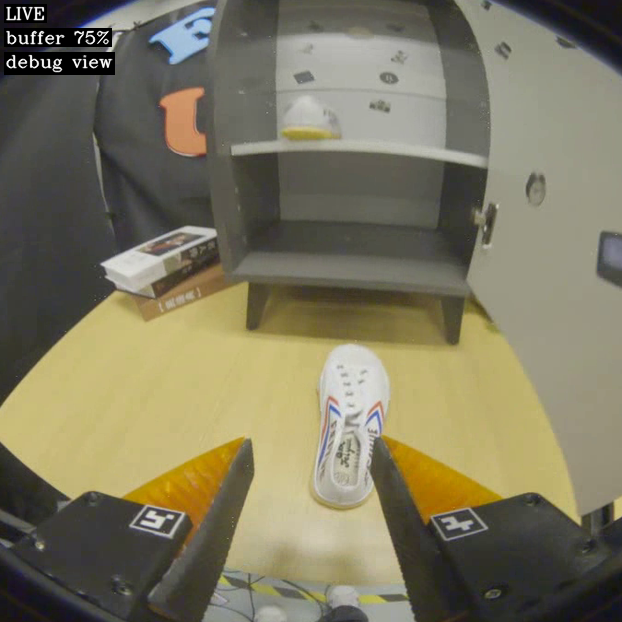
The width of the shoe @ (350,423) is 6.6 cm.
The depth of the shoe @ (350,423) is 29.6 cm.
